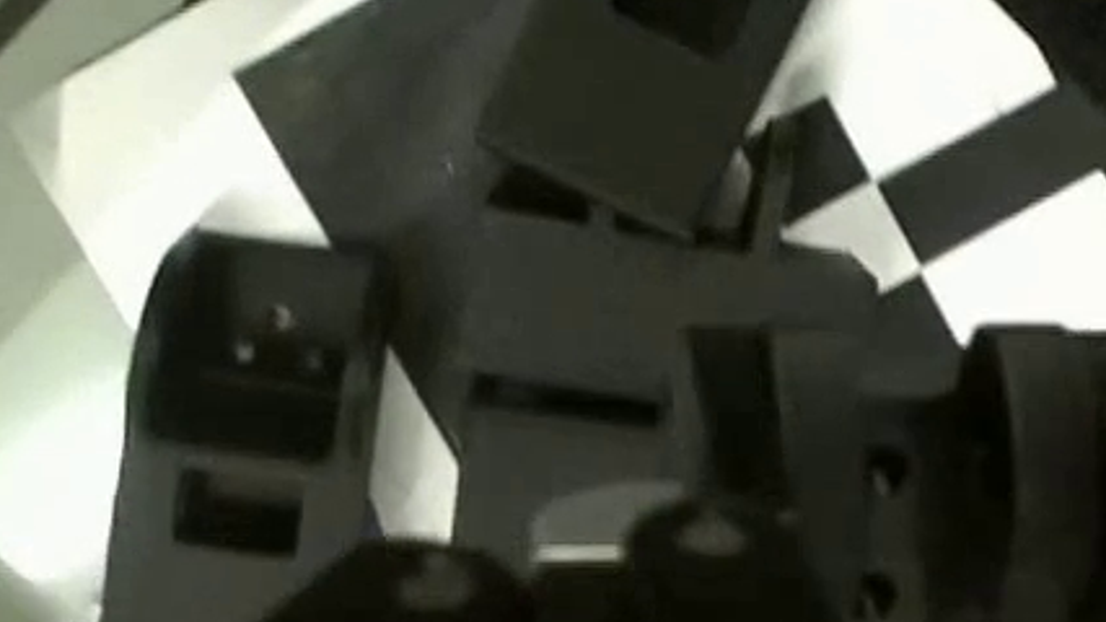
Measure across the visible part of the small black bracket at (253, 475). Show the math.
Actual span ≈ 4.6 cm
Edges: (123, 459), (367, 490)
Span in the image = √((367 − 123)² + (490 − 459)²) = 246 px
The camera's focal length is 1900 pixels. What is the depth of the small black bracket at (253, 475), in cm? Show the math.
Depth = focal length × actual span / span in the image = 1900 × 4.6 / 246 = 35.5 cm
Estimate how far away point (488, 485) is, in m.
0.355
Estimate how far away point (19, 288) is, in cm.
39.5
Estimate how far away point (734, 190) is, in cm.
36.7
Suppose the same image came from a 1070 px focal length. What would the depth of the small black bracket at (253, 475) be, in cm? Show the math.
Depth = focal length × actual span / span in the image = 1070 × 4.6 / 246 = 20.0 cm
